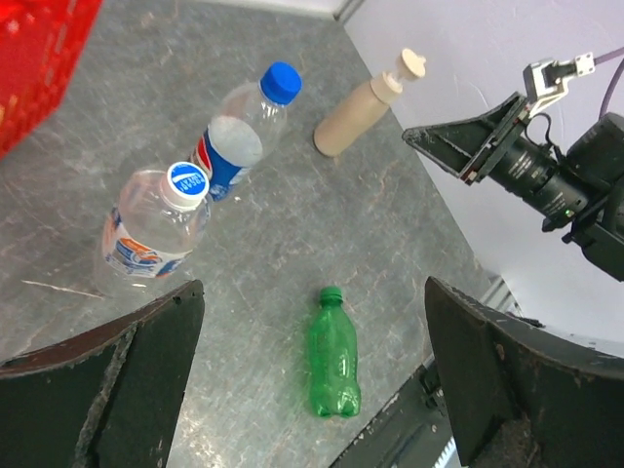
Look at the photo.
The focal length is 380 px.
Suppose a leash fixed at the camera lets a toy go as far as the blue cap at (280, 83) at most. Could the toy get to the green cap at (330, 292)? no
After exchanging the positions of the blue cap at (280, 83) and the green cap at (330, 292), would the camera see the green cap at (330, 292) as the nearer of the two? yes
Were the photo printed and hung upside down on a wall, which of the blue cap at (280, 83) or the green bottle at (334, 390) would be seen nearer the ceiling? the green bottle
